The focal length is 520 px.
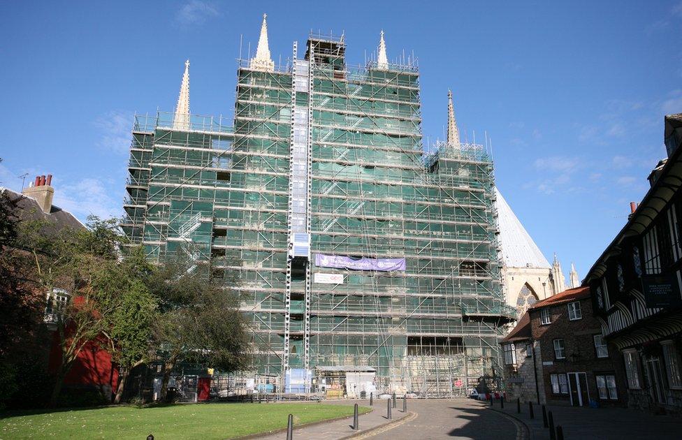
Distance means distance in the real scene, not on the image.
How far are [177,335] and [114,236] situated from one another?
22.1 feet

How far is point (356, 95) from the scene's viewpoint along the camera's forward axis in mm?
51312

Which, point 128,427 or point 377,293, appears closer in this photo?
point 128,427

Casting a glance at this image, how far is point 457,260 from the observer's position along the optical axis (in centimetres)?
4741

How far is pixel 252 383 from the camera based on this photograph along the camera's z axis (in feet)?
132

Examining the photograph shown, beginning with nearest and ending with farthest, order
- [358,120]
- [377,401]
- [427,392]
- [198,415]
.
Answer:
[198,415] → [377,401] → [427,392] → [358,120]

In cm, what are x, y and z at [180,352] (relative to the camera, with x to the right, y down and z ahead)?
(-922, 762, 2988)

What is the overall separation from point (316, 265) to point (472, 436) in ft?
97.9

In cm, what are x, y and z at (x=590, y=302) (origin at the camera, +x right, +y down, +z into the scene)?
(1416, 466, 2945)

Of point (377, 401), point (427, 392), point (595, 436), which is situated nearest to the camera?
point (595, 436)

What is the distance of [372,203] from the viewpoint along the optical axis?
158 feet

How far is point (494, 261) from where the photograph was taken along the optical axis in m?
49.0

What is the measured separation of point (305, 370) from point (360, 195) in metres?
16.3

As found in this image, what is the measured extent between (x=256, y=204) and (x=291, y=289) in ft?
27.2

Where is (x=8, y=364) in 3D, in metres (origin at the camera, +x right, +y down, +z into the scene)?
(-13.99, 6.06, 21.83)

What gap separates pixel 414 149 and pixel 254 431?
39315 millimetres

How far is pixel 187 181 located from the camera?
1786 inches

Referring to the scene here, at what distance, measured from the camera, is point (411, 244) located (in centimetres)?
4744

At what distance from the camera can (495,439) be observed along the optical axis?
48.1 ft

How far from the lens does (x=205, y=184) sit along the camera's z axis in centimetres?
4584

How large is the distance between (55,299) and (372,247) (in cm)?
2673

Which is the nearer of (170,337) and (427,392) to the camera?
(170,337)

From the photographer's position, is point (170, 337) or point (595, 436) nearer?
point (595, 436)
